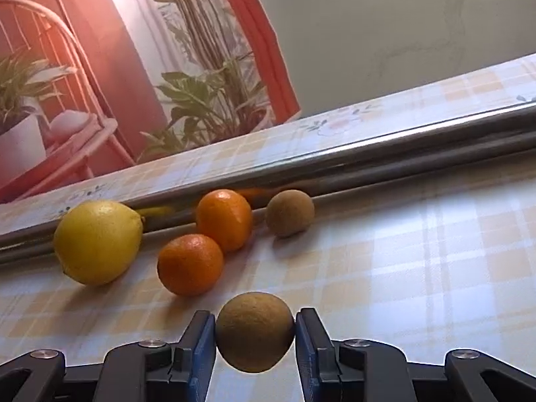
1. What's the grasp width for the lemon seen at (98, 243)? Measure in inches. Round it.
2 inches
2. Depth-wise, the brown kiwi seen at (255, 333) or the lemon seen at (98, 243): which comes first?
The brown kiwi
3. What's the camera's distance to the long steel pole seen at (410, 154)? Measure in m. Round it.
0.28 metres
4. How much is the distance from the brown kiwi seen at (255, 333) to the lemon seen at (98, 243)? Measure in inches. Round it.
8 inches
